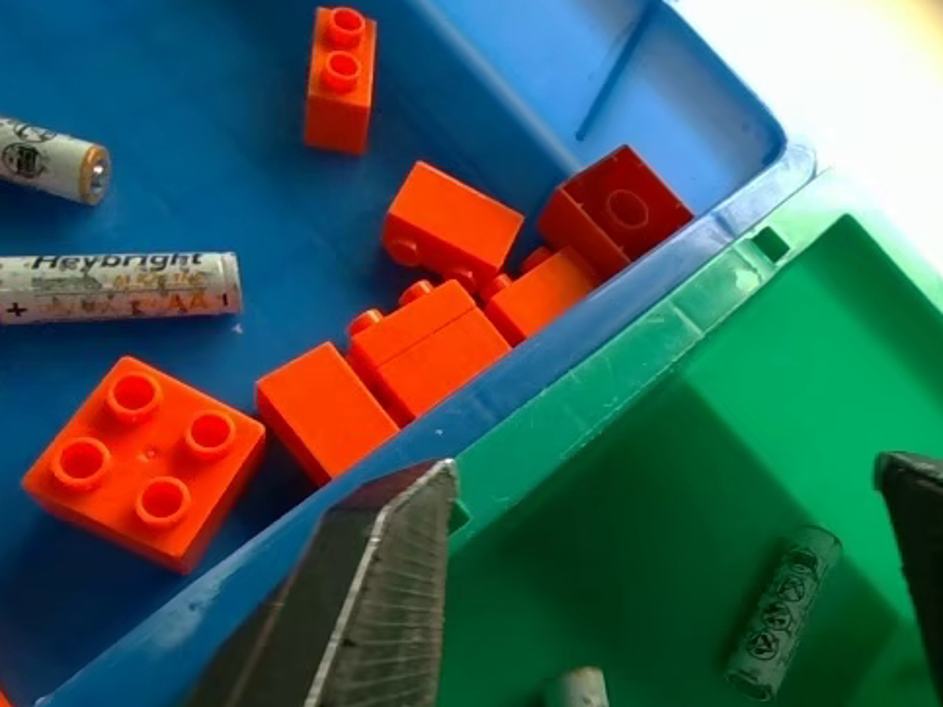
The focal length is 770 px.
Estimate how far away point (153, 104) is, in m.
0.193
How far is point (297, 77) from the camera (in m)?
0.209
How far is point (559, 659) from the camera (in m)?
0.172
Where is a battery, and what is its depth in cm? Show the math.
Pixel: (6, 149)
Edge pixels: (25, 183), (39, 128)
Apparent size = sqrt((39 - 25)**2 + (183 - 128)**2) = 57 px
Physical size ~ 1.3 cm
Depth = focal length * physical size / apparent size = 770 * 1.3 / 57 = 17.6 cm
